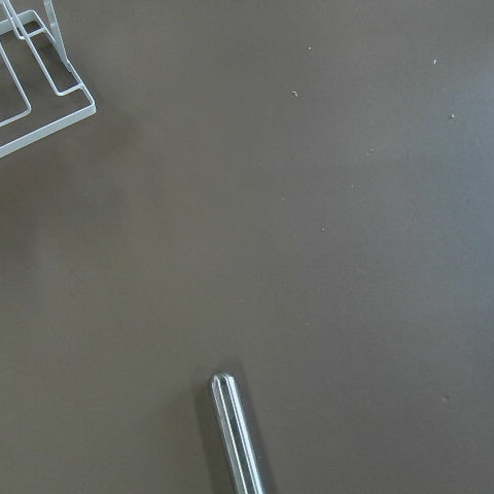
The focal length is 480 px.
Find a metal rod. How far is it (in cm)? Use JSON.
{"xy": [231, 417], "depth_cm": 39.5}
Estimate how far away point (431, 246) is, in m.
0.47
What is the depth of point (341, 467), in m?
0.40
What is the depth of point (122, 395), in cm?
40.2
